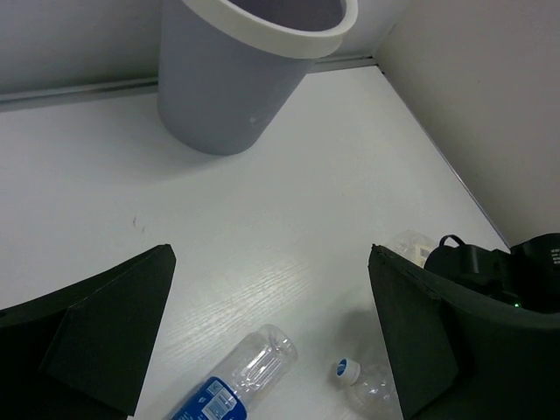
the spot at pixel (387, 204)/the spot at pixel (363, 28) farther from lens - The spot at pixel (363, 28)
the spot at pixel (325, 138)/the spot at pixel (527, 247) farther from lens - The spot at pixel (325, 138)
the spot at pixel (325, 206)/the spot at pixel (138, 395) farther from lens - The spot at pixel (325, 206)
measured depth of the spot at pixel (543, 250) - 360mm
